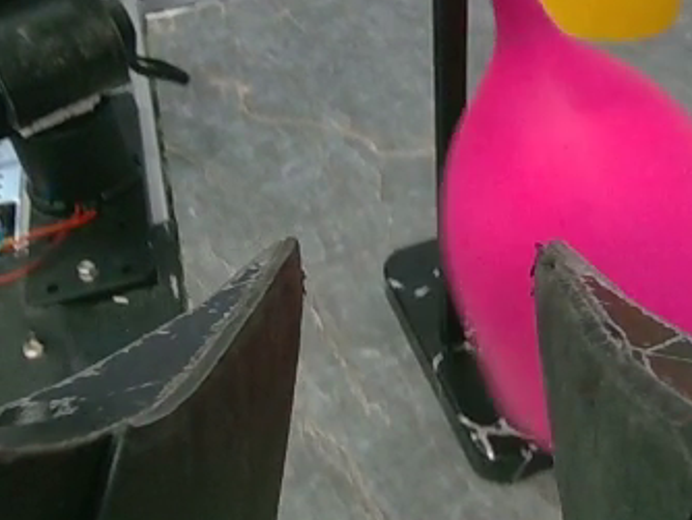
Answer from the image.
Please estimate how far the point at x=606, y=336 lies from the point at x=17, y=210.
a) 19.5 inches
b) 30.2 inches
a)
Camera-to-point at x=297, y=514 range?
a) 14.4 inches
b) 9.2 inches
a)
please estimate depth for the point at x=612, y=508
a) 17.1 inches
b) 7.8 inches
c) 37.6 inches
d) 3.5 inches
d)
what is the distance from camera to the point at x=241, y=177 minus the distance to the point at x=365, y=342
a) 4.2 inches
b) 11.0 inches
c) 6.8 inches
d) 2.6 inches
a)
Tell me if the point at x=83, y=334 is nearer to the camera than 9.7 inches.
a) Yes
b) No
b)
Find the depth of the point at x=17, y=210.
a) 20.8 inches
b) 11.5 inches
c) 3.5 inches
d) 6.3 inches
a)
